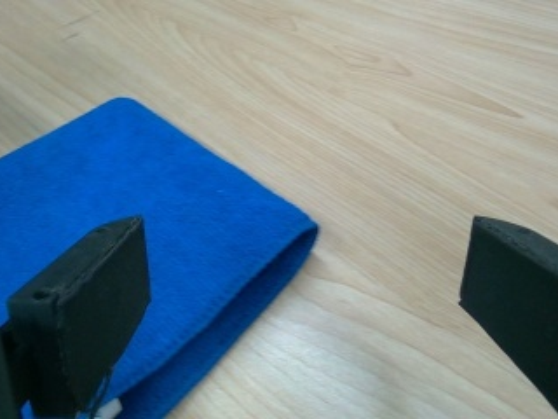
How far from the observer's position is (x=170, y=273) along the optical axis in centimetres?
15.1

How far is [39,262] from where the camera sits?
0.526 ft

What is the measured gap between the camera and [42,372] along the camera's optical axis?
0.204 ft

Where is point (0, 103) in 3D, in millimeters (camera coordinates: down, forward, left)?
(-74, 262, 196)

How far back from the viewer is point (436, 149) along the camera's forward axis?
0.214 meters

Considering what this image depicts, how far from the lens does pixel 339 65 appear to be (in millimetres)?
266

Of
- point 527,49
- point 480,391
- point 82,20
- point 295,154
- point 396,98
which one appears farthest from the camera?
point 82,20

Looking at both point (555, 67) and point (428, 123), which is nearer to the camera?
point (428, 123)

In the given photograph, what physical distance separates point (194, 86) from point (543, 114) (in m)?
0.220

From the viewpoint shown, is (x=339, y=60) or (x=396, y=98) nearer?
(x=396, y=98)

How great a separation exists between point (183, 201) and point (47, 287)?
0.108 metres

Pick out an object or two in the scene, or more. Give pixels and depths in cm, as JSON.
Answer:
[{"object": "cloth", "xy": [107, 173], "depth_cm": 18.5}]

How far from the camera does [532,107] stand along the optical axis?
0.230 meters

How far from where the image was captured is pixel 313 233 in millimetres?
165

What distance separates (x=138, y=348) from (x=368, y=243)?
109 millimetres

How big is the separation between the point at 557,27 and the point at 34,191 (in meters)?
0.361

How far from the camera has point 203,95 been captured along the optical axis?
0.833 feet

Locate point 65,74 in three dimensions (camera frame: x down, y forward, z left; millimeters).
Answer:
(-101, 279, 160)
